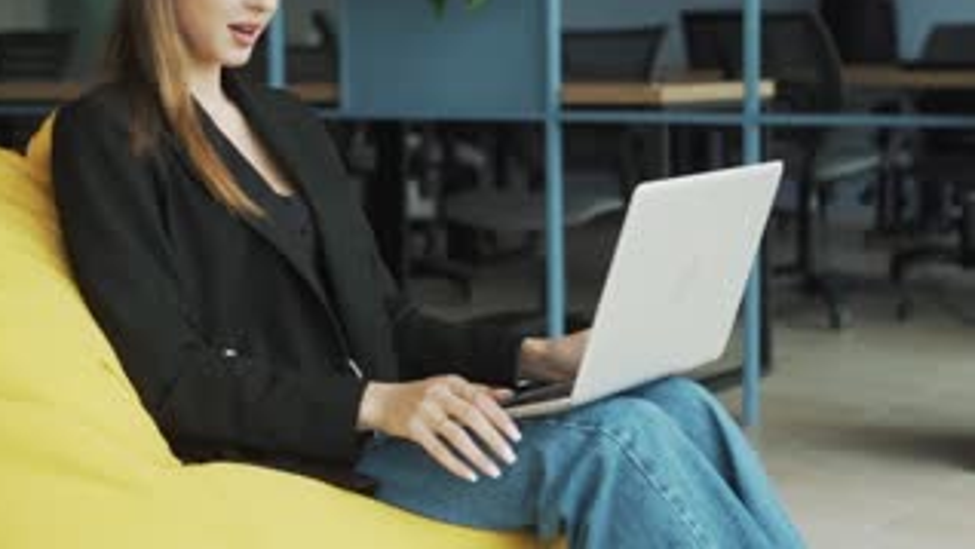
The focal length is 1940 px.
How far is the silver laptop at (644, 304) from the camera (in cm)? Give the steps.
Opposite edges: (508, 411), (782, 163)
Actual span ~ 39.3 cm
Apparent span = sqrt((782 - 508)**2 + (411 - 163)**2) = 370 px
Depth = focal length * actual span / apparent span = 1940 * 39.3 / 370 = 206.1 cm
